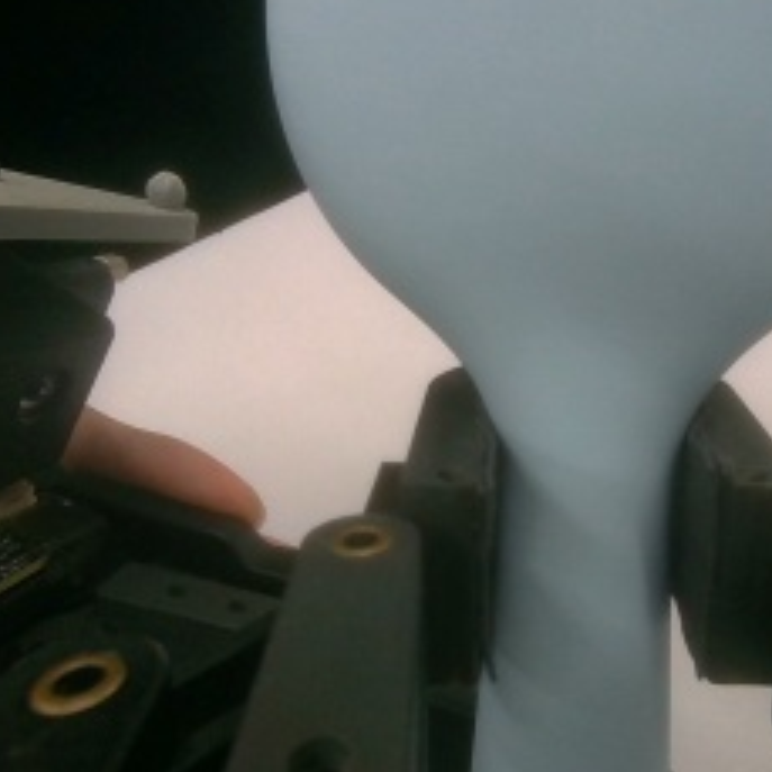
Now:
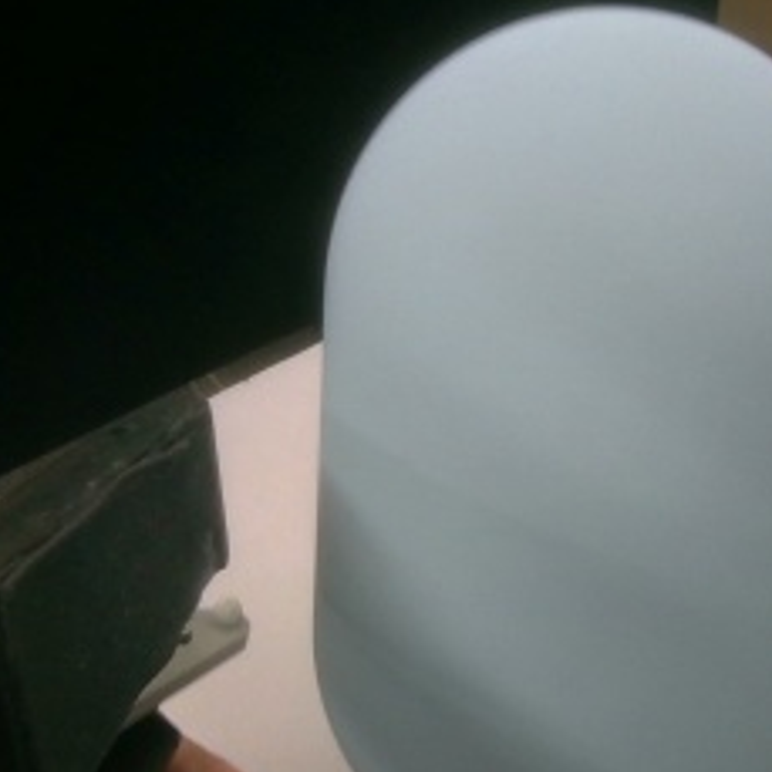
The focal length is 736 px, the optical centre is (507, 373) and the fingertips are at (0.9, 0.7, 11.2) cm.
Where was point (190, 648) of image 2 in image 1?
[121, 201]
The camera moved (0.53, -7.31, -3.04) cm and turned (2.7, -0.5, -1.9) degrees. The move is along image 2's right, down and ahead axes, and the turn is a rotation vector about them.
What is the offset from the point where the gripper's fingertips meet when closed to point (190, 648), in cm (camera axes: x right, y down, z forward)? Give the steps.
In image 1: (121, 201)
Lens distortion: small
With the camera's turn undone = (121, 201) rotated by (-2.7, 0.5, 1.9) degrees = (138, 226)
Shift in y = 226 - 648 = -422 px
Pixels from centre = 226 - 373 = -147 px
Depth = (focal length * move down - pixels from centre * move ahead) / shift = (736 * (-7.31) - (-147) * (-3.04)) / (-422) = (-5380.16 - 446.88) / (-422) = -5827.04 / (-422) = 13.8 cm
Right of the camera = (x - centre x) * depth / focal length = (190 - 507) * 13.8 / 736 = -5.9 cm
Down from the camera = (y - centre y) * depth / focal length = (648 - 373) * 13.8 / 736 = 5.2 cm
Offset = (right, down, depth) - fingertips = (-5.9, 5.2, 13.8) - (0.9, 0.7, 11.2) = (-6.8, 4.5, 2.6) cm
Between the fingers? no
